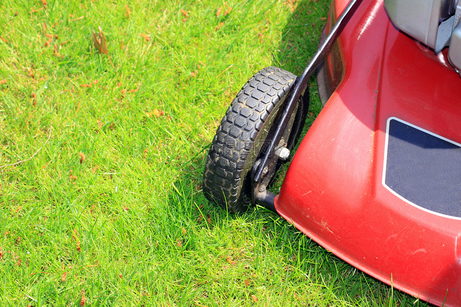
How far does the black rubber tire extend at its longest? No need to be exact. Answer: 0.18 m.
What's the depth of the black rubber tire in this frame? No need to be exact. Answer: 0.77 m.
